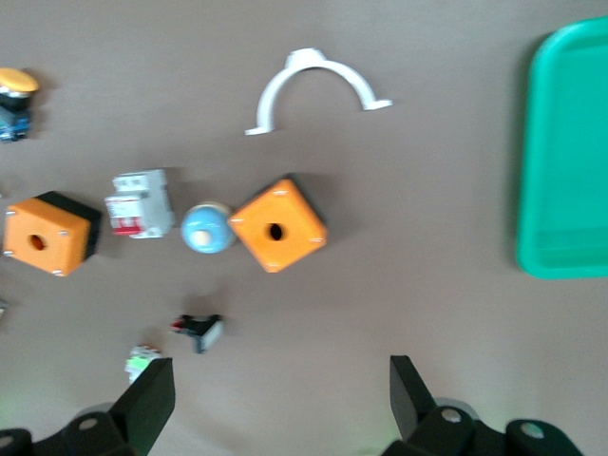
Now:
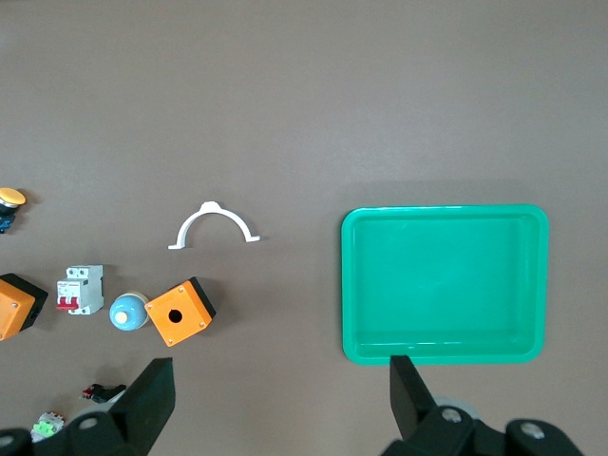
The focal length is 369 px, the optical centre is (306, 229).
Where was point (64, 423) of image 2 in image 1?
[159, 356]
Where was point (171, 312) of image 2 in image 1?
[269, 226]
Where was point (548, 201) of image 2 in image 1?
out of view
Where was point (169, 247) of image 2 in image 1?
[248, 132]
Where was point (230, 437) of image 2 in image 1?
[354, 367]
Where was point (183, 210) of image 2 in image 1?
[263, 70]
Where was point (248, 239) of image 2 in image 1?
[367, 106]
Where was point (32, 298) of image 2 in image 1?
[85, 222]
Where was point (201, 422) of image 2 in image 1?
[317, 352]
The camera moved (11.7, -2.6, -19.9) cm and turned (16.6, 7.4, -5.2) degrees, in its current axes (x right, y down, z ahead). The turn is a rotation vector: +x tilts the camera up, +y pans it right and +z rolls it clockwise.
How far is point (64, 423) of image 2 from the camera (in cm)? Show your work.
In image 1: (159, 356)
Lens distortion: small
Without the rotation = (159, 356) rotated by (-16.6, -7.4, 5.2) degrees = (50, 488)
Shift in y = 488 - 423 = 65 px
Pixels from centre = 488 - 229 = 259 px
Depth = (focal length × move down - pixels from centre × move ahead) / shift = (369 × (-2.6) - 259 × (-19.9)) / 65 = (-959.4 - (-5154.1)) / 65 = 4194.7 / 65 = 64.5 cm
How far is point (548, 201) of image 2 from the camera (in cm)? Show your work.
In image 1: out of view, so can't triangulate
Depth ≈ 60.7 cm
